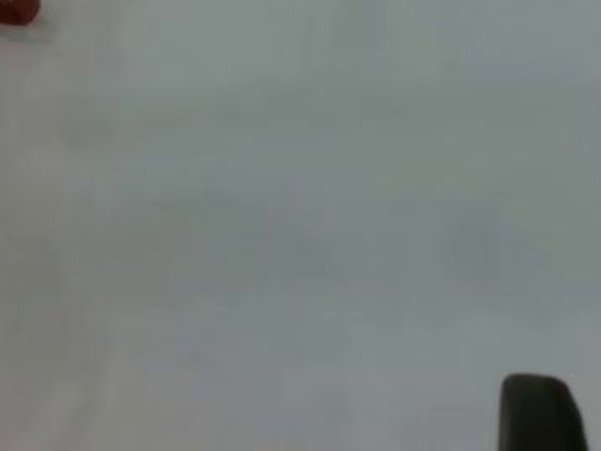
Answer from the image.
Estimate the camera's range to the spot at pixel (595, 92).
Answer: 55 centimeters
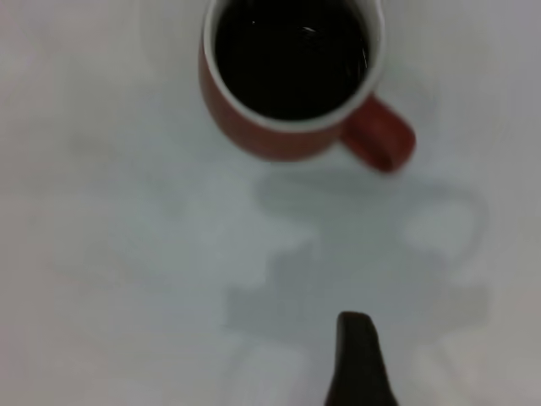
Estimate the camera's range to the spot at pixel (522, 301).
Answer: 33 centimeters
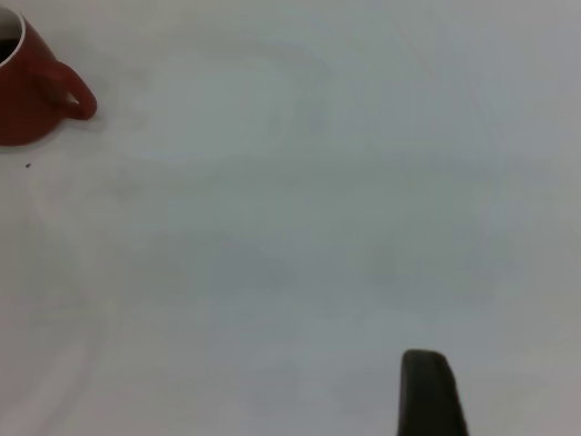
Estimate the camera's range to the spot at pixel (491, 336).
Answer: 48 centimeters
